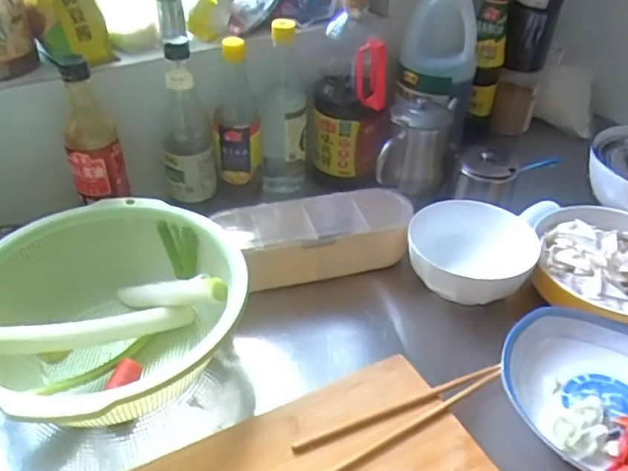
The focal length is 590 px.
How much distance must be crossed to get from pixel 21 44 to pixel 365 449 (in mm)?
583

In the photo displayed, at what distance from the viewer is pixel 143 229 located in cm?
66.9

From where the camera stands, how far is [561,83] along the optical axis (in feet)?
3.411

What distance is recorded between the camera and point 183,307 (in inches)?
25.70

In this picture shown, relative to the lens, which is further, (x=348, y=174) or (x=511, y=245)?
(x=348, y=174)

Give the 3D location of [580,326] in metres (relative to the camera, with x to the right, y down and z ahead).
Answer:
(0.290, 0.099, 0.638)

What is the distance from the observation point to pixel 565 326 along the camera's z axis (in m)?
0.639

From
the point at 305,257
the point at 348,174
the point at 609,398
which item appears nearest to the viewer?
the point at 609,398

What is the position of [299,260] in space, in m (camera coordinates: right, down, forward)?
(-0.017, 0.029, 0.688)

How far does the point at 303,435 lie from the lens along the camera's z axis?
538 millimetres

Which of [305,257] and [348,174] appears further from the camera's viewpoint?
[348,174]

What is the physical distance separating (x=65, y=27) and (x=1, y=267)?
289 mm

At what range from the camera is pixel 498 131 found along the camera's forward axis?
102.3cm

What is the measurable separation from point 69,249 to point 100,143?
13.3 centimetres

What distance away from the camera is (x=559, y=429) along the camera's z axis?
0.541 m

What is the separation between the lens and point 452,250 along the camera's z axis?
2.415 feet

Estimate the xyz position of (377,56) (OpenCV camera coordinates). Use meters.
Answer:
(0.084, -0.238, 0.782)

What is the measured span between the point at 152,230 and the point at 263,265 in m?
0.132

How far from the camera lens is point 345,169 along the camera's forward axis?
866 mm

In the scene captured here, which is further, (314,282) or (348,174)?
(348,174)

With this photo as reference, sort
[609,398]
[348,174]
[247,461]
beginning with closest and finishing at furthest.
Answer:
[247,461] < [609,398] < [348,174]

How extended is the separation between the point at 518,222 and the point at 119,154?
1.608 ft

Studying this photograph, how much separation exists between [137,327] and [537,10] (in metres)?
0.761
